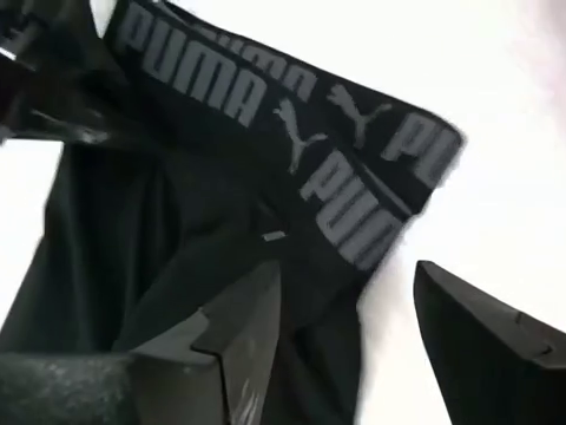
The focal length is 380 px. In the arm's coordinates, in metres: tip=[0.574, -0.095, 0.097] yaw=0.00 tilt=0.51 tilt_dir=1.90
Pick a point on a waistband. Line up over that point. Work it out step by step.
Waistband: pixel (331, 142)
Going straight down, the gripper lands at: (362, 271)
Offset right in the image ≈ -0.015 m
Offset up in the image ≈ 0.070 m
Image right, in the arm's axes = (cos(yaw), sin(yaw)) = (cos(0.00), sin(0.00)) = (1.000, 0.000)
Image up, in the arm's axes = (-sin(yaw), cos(yaw)) = (0.000, 1.000)
Move = offset right × image right + offset up × image up = -0.015 × (1.000, 0.000) + 0.070 × (0.000, 1.000) = (-0.015, 0.070) m
Goal = tip + move = (0.574, -0.095) + (-0.015, 0.070) = (0.559, -0.025) m
Length of the move = √((-0.015)² + 0.070²) = 0.072 m
Lined up before moving (within 0.02 m)? 0.072 ≥ 0.02, so no
